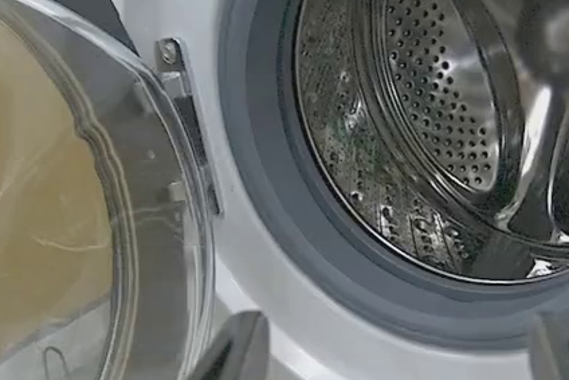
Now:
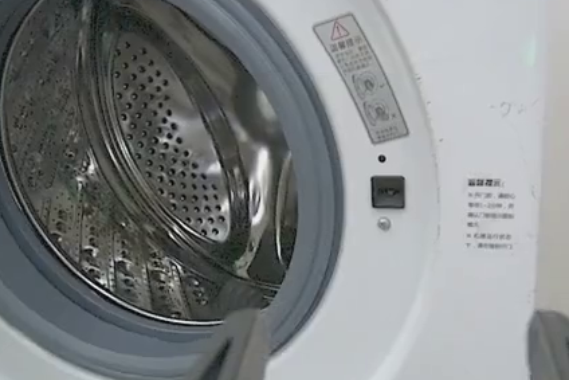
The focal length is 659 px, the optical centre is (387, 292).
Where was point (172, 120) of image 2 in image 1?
[444, 58]
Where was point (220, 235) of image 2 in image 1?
[484, 184]
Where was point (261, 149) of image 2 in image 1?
[542, 88]
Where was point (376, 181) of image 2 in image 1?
out of view
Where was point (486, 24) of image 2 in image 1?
out of view
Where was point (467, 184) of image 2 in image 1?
out of view
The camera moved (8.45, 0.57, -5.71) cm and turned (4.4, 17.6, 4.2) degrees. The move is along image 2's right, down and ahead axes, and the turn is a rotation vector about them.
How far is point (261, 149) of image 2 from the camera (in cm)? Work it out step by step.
Same point in image 1: (542, 88)
Lens distortion: small
Corrected for the turn = (542, 88) rotated by (-4.4, -17.6, -4.2) degrees = (323, 143)
Parallax in x = 323 − 261 = 62 px
Pixels from centre = 323 − 387 = -64 px
Depth = (focal length × move right − pixels from centre × move ahead) / parallax = (659 × 8.45 − (-64) × (-5.71)) / 62 = (5568.55 − 365.44) / 62 = 5203.11 / 62 = 83.9 cm
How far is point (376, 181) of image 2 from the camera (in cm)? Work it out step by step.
Same point in image 1: out of view, so can't triangulate
Depth by eye ≈ 43.0 cm
